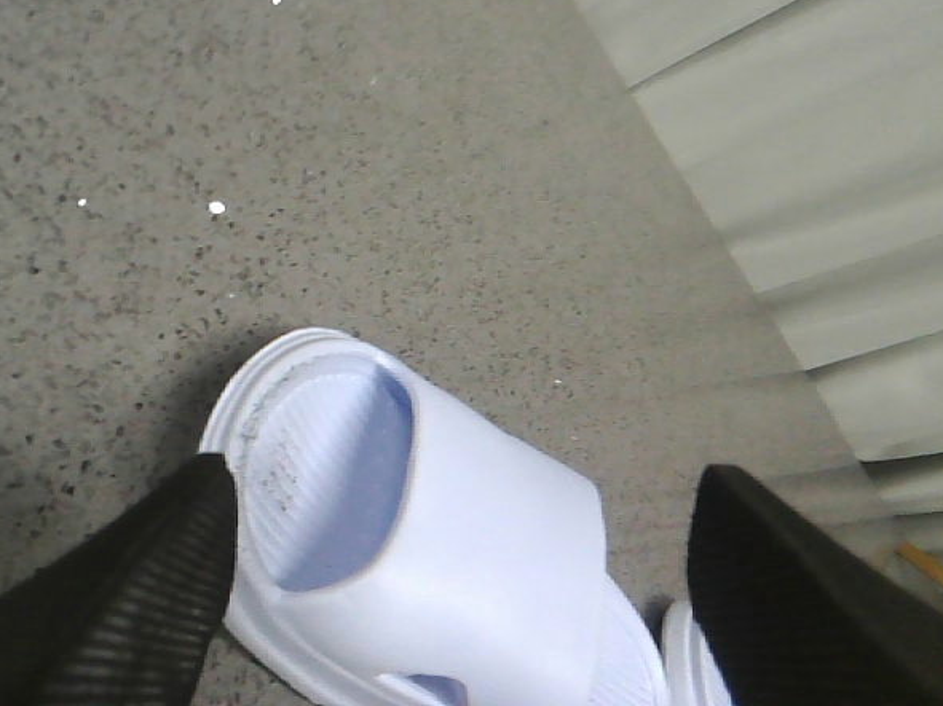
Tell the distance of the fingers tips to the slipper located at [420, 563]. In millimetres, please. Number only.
89
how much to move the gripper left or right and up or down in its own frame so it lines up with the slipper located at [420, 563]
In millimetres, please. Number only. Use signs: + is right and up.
-12, -61
